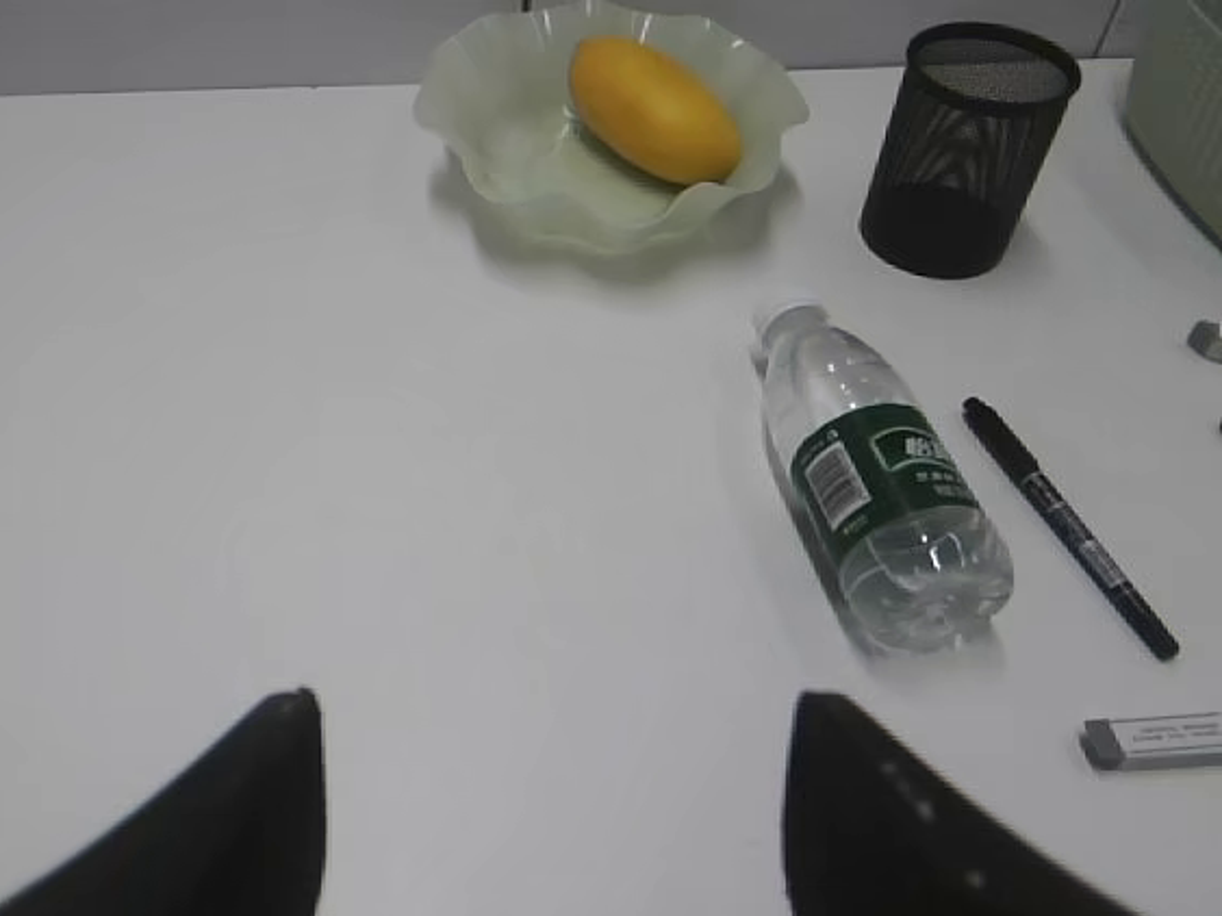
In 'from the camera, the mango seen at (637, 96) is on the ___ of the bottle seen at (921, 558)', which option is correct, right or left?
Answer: left
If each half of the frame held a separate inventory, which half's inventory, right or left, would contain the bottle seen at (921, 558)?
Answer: right
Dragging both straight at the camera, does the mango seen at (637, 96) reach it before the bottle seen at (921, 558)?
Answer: no
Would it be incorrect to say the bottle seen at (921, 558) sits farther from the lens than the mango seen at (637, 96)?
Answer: yes
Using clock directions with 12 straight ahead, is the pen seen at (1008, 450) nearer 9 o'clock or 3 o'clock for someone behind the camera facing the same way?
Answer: 3 o'clock
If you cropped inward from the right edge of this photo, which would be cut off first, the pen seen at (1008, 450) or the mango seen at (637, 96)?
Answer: the pen
